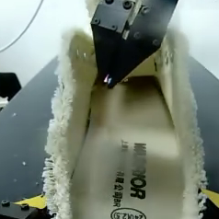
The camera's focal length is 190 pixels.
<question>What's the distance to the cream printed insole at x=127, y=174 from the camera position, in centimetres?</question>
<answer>11.2</answer>
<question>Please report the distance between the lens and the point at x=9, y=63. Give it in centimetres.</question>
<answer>157.1</answer>
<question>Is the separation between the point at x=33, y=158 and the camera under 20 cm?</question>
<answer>Yes</answer>
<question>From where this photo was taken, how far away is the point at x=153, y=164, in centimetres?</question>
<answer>11.7</answer>
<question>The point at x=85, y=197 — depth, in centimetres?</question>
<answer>9.5</answer>
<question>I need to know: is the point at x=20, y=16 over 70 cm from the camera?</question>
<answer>Yes</answer>
